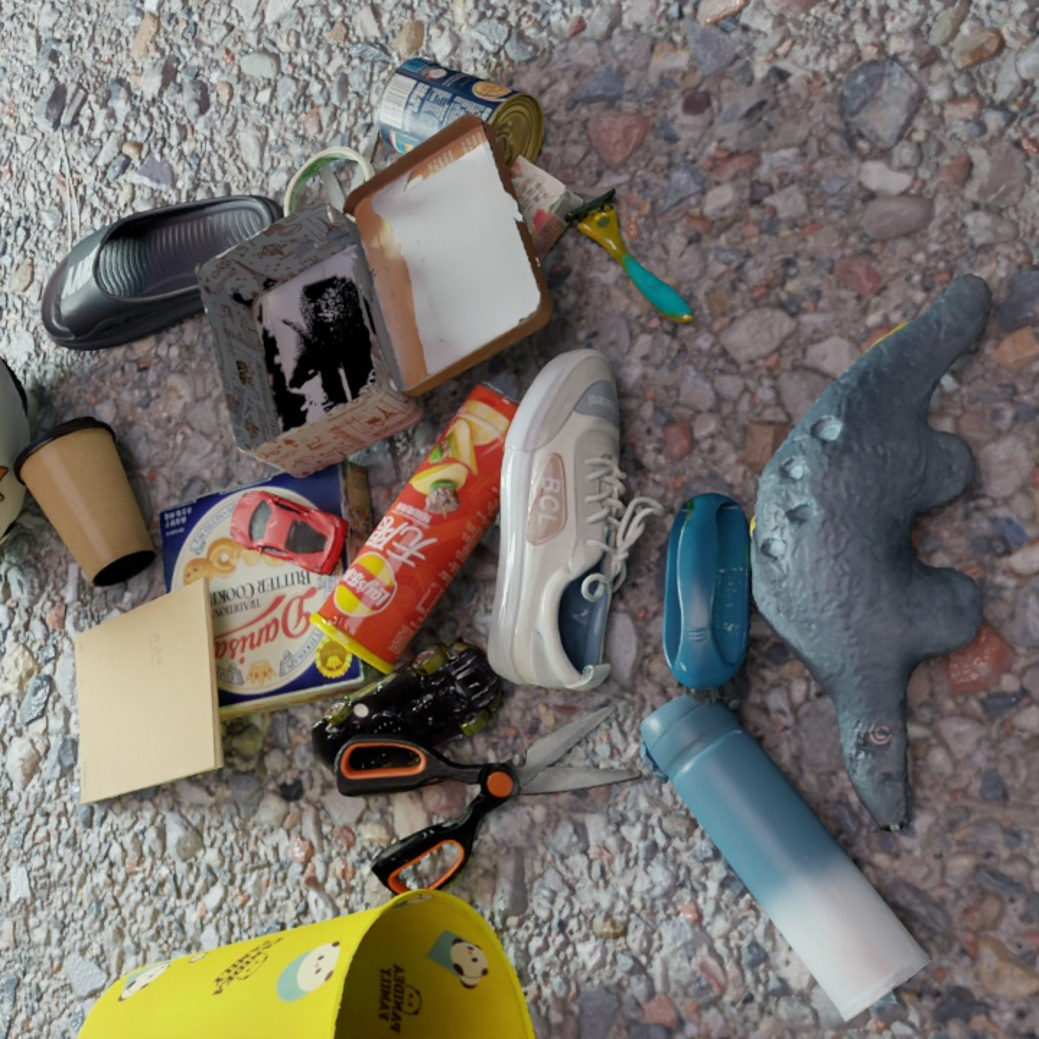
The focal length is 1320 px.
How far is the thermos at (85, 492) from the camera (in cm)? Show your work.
Edge pixels: (48, 431), (144, 568)
Physical span across the view ≈ 14.5 cm
Span in the image = √((144 − 48)² + (568 − 431)²) = 167 px
Distance = focal length × physical span / span in the image = 1320 × 14.5 / 167 = 114.6 cm
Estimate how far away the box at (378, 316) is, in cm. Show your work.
Edge pixels: (224, 394), (527, 222)
Physical span across the view ≈ 25.9 cm
Span in the image = √((527 − 224)² + (394 − 222)²) = 348 px
Distance = focal length × physical span / span in the image = 1320 × 25.9 / 348 = 98.2 cm
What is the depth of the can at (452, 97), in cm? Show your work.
Edge pixels: (379, 105), (543, 121)
Physical span across the view ≈ 12.8 cm
Span in the image = √((543 − 379)² + (121 − 105)²) = 165 px
Distance = focal length × physical span / span in the image = 1320 × 12.8 / 165 = 102.4 cm
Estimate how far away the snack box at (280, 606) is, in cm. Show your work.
Edge pixels: (260, 481), (303, 703)
Physical span across the view ≈ 18.1 cm
Span in the image = √((303 − 260)² + (703 − 481)²) = 226 px
Distance = focal length × physical span / span in the image = 1320 × 18.1 / 226 = 105.7 cm
